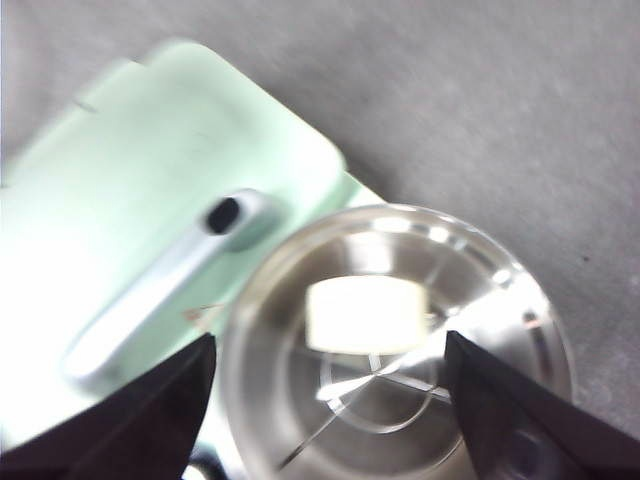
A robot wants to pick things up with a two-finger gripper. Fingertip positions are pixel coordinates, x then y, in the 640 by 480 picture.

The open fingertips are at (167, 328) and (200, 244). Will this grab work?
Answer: No

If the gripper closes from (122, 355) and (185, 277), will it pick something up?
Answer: No

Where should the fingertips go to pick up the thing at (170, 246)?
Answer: [[123, 267], [206, 347]]

